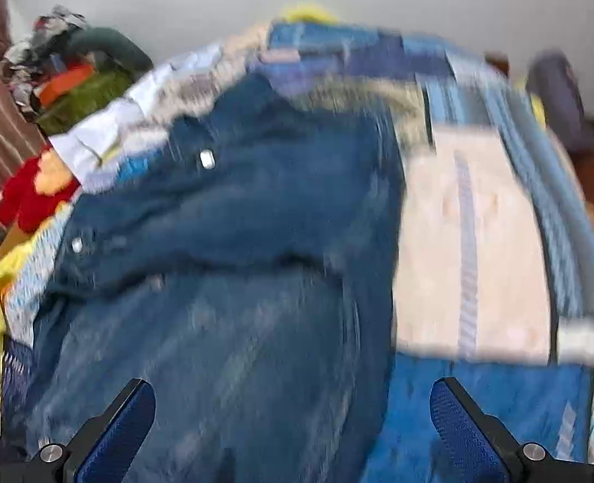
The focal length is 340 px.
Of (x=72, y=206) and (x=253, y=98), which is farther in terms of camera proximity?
(x=72, y=206)

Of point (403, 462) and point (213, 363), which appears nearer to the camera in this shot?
point (403, 462)

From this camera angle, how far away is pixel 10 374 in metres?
0.350

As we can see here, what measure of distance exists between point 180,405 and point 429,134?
1.228ft

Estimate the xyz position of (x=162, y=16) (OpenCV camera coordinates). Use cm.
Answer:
(-65.9, -116.7, 132.7)

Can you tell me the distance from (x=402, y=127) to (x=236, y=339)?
30.6 centimetres

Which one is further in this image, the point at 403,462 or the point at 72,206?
the point at 72,206

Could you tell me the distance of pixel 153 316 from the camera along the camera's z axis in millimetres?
286

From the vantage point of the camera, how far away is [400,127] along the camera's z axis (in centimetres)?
37.6

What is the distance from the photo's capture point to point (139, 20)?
1341mm

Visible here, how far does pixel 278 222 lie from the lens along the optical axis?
0.298 meters

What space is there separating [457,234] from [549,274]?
8.5cm

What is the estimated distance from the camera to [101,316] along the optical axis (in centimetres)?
35.5

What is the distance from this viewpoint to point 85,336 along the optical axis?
1.103 ft

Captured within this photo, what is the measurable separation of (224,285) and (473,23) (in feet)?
5.006

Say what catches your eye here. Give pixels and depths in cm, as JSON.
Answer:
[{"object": "bed", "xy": [475, 220], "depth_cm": 26.2}]

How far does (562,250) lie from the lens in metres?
0.214

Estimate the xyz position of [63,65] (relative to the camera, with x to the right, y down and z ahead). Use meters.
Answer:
(-1.114, -0.905, 1.182)
